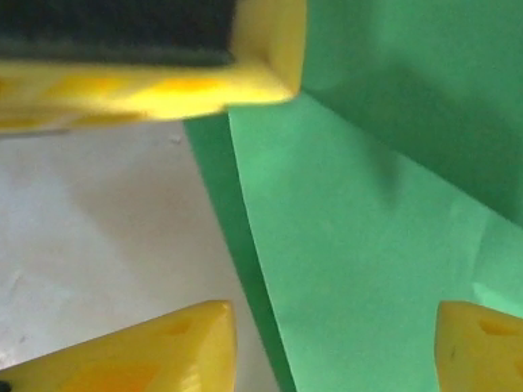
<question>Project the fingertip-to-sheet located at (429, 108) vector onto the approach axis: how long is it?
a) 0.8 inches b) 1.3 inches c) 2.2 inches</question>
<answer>c</answer>
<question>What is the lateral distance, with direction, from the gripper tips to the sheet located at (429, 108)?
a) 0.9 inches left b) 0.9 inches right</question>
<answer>b</answer>
